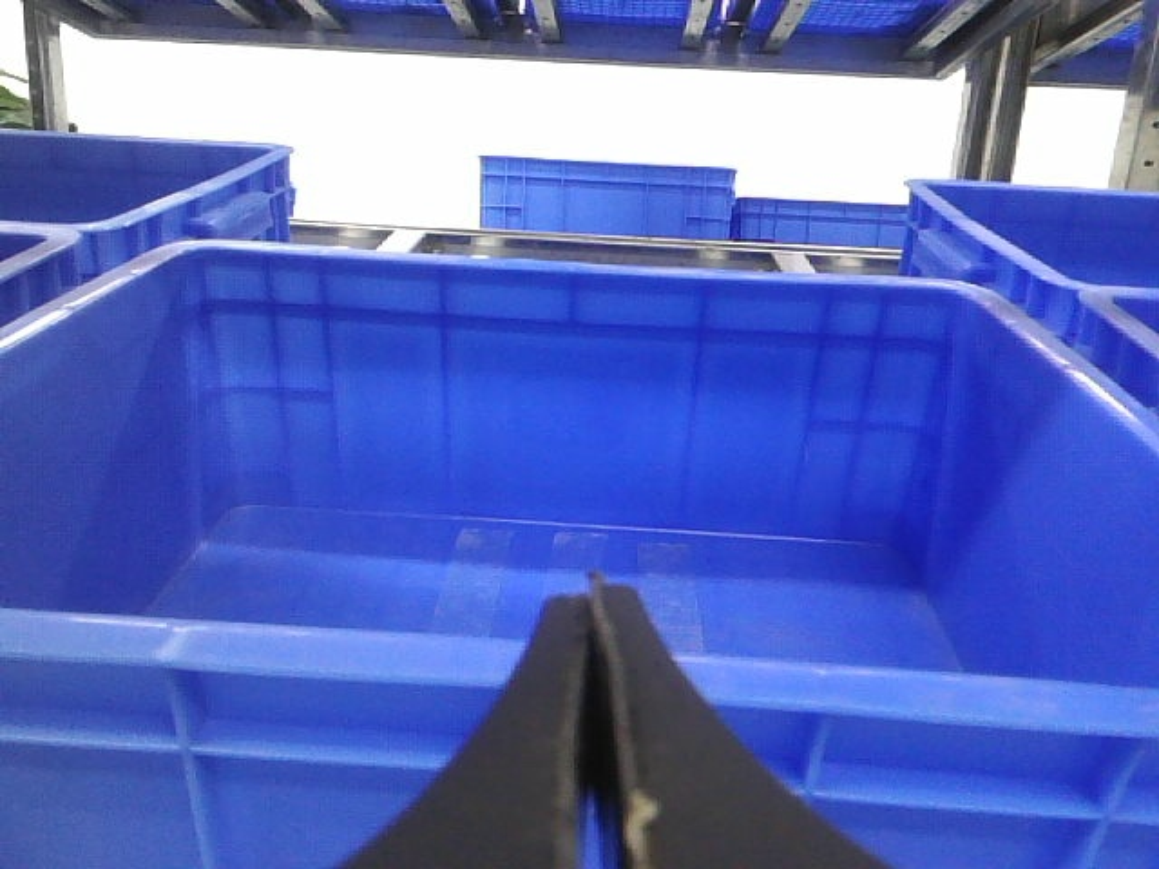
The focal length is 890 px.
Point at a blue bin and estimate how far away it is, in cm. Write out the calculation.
Pixel: (529, 194)
Opposite edges: (482, 192), (732, 204)
Span in the image = sqrt((732 - 482)**2 + (204 - 192)**2) = 250 px
Real span ~ 41.5 cm
Distance = focal length * real span / span in the image = 890 * 41.5 / 250 = 147.7 cm
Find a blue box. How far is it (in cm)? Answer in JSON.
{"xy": [210, 185], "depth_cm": 63.5}
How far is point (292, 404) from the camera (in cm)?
50.4
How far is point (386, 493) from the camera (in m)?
0.524
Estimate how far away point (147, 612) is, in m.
0.444
